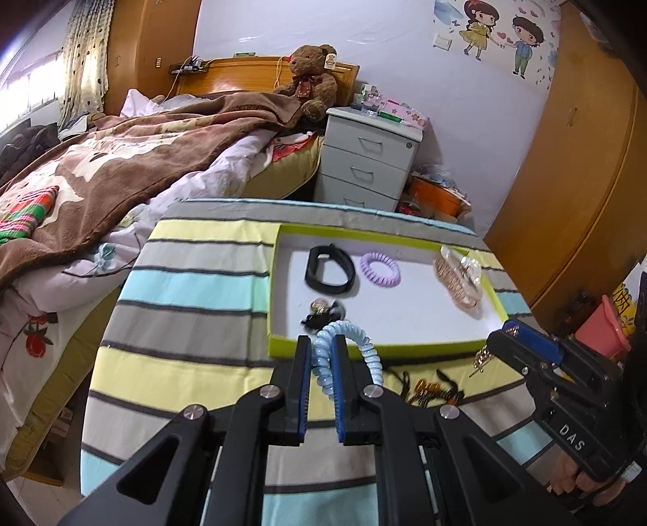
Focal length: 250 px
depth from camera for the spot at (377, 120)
33.4 in.

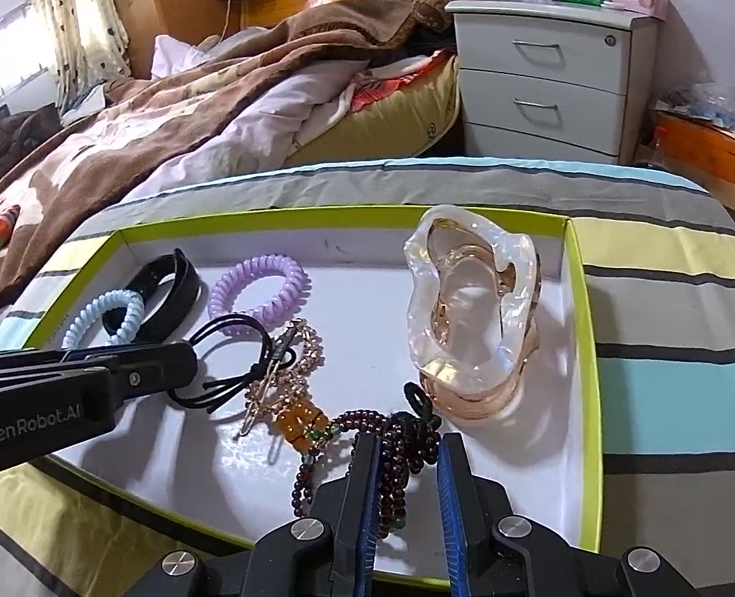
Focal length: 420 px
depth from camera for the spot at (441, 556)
4.3 in.

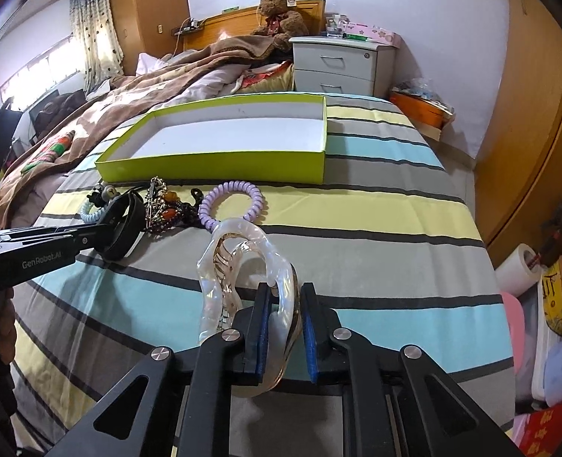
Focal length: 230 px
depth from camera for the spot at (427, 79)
34.3 in.

